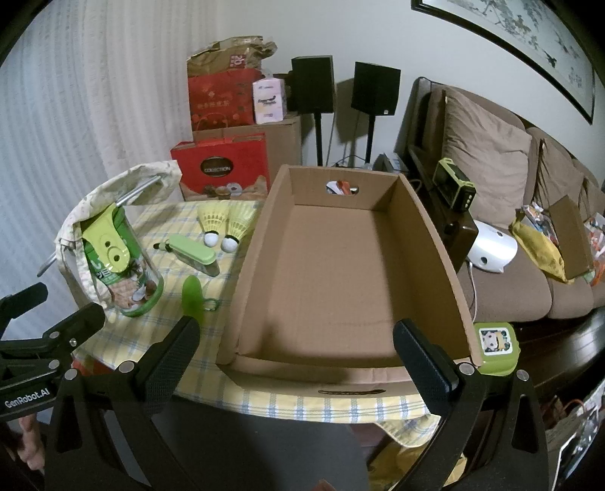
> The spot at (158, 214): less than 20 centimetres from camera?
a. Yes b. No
b
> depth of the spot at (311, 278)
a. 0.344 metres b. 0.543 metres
a
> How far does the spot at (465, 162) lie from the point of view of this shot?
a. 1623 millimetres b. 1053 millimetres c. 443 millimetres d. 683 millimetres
d
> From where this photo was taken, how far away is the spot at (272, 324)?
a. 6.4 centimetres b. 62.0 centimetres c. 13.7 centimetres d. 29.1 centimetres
d
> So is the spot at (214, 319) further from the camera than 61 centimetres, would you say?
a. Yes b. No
b
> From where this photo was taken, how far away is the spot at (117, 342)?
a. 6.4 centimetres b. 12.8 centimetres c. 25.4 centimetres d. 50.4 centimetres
c
